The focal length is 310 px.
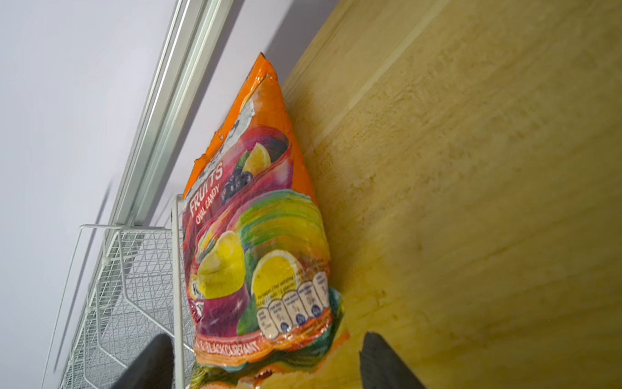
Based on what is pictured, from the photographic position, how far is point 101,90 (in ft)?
0.754

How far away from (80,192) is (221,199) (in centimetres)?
24.1

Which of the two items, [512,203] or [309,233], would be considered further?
[309,233]

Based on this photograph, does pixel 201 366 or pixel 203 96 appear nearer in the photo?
pixel 201 366

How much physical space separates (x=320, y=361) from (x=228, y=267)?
0.202ft

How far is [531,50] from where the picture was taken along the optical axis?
9.7 centimetres

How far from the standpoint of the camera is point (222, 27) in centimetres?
20.7

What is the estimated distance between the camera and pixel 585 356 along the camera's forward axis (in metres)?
0.083

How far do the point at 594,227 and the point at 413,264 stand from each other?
0.155 feet

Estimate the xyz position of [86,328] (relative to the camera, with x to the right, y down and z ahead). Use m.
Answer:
(-0.345, 0.193, 0.434)

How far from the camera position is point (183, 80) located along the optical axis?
22.1 centimetres

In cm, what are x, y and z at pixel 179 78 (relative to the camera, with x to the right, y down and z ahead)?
(-10.2, -8.4, 21.9)

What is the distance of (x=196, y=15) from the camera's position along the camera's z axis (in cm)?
19.2

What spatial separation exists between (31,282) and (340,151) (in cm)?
47.7

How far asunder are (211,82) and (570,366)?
26.4 centimetres

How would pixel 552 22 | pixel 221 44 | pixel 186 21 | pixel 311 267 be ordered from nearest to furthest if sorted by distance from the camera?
pixel 552 22 < pixel 311 267 < pixel 186 21 < pixel 221 44

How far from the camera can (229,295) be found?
153 millimetres

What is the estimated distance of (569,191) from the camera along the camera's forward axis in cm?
8.8

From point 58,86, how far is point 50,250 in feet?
0.764

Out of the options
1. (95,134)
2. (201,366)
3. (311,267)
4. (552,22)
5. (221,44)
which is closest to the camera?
(552,22)

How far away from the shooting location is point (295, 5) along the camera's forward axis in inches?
9.65

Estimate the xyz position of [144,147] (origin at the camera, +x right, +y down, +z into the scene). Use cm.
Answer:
(-14.8, -3.9, 25.1)

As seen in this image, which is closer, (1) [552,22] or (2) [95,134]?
(1) [552,22]
